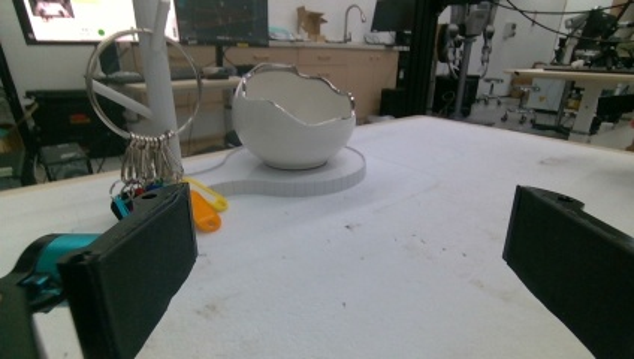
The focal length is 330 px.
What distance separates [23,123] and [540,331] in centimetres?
278.5

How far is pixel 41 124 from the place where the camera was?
2082 millimetres

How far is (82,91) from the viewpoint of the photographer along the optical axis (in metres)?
2.119

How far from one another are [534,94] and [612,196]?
500.8cm

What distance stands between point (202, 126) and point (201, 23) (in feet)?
1.964

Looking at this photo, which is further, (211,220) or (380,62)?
(380,62)

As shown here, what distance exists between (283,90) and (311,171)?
0.111 m

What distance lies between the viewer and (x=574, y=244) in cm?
7.0

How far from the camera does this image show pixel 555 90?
13.639ft

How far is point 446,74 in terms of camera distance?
396.2 cm

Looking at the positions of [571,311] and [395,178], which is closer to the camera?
[571,311]

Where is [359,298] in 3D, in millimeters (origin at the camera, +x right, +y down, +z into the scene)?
(25, 71, 193)

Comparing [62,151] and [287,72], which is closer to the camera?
[287,72]

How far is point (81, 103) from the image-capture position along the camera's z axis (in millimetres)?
2130

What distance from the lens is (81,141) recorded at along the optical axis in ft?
7.265

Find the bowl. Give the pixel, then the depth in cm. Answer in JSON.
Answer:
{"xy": [292, 124], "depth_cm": 30.8}

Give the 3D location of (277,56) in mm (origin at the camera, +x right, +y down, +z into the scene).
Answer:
(-320, -992, 2602)

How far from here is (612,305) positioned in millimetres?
61
